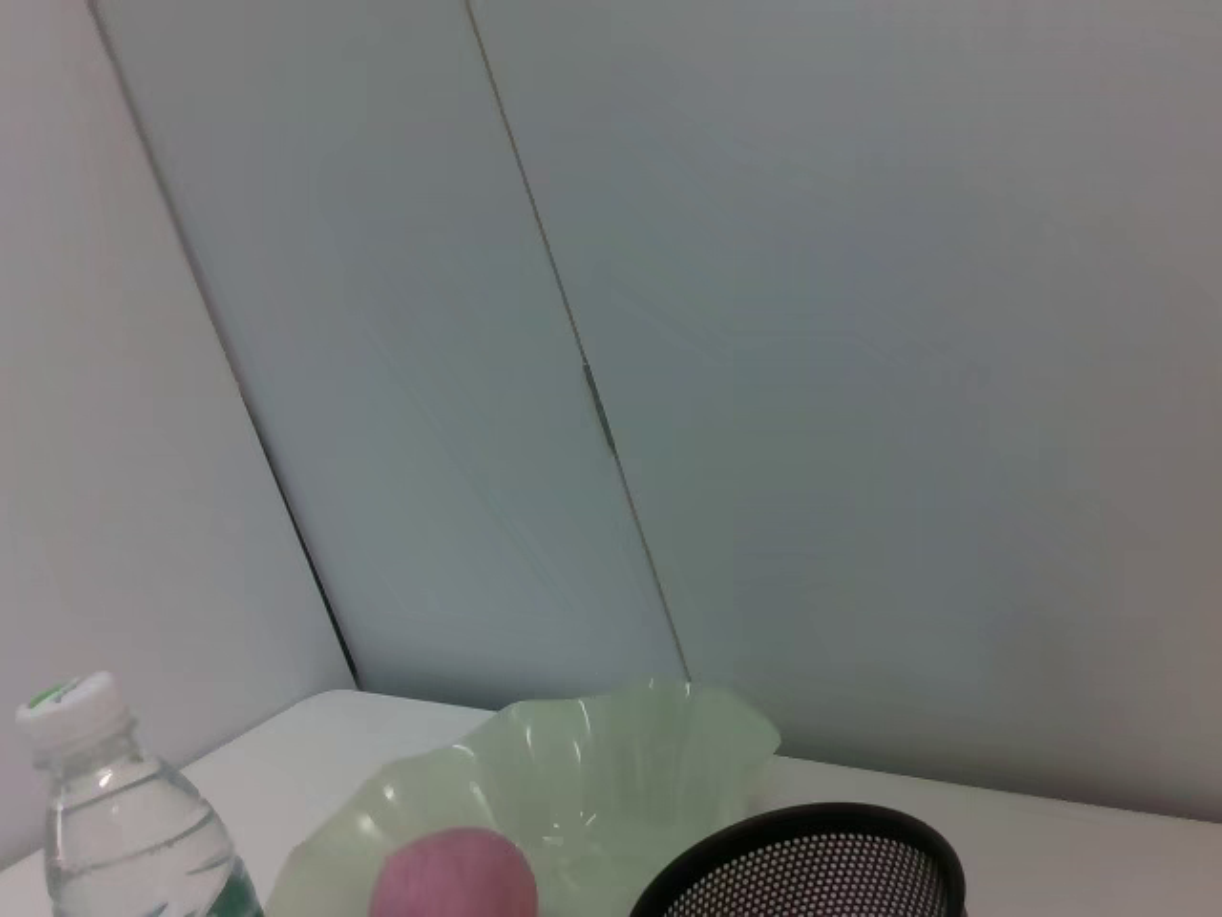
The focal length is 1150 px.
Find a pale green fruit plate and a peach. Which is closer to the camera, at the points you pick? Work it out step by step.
Pale green fruit plate: at (554, 784), depth ≈ 56.2 cm
Peach: at (453, 881), depth ≈ 44.1 cm
Depths: 44.1 < 56.2
Closer to the camera: peach
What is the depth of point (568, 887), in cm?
51.1
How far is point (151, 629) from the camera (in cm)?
82.1
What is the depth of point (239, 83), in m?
0.72
